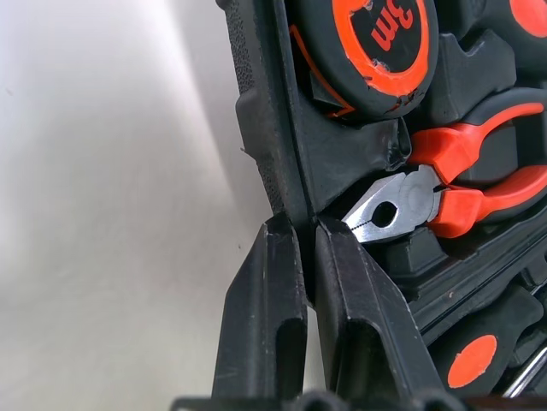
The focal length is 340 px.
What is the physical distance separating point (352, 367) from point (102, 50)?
114 millimetres

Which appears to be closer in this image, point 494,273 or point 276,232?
point 276,232

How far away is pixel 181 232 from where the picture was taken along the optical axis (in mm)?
106

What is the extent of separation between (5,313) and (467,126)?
15.1cm

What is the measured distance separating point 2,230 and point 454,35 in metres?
0.15

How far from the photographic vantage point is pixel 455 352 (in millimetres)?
124

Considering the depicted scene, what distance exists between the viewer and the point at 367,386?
0.06 m

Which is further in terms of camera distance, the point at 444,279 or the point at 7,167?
the point at 444,279

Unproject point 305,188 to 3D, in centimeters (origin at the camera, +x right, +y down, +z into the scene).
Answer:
(0.9, -0.5, 9.0)

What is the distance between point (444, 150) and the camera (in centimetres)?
11.2

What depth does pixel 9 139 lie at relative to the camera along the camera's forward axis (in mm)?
91

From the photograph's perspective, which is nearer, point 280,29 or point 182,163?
point 280,29

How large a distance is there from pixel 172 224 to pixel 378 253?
2.69 inches

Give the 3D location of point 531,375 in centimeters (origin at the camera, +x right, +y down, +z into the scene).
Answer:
(11.8, 7.7, 15.2)

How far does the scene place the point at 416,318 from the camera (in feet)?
0.37

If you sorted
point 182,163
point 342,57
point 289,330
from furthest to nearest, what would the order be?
point 182,163, point 342,57, point 289,330

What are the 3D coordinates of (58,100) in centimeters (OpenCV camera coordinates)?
(-6.3, -3.1, 9.8)

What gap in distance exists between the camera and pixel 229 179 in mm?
114

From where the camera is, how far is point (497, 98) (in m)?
0.12

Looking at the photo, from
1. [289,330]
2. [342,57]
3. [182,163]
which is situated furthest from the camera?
[182,163]

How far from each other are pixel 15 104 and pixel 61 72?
16 millimetres

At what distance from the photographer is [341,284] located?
66mm

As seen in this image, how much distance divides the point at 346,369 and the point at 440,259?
73 mm
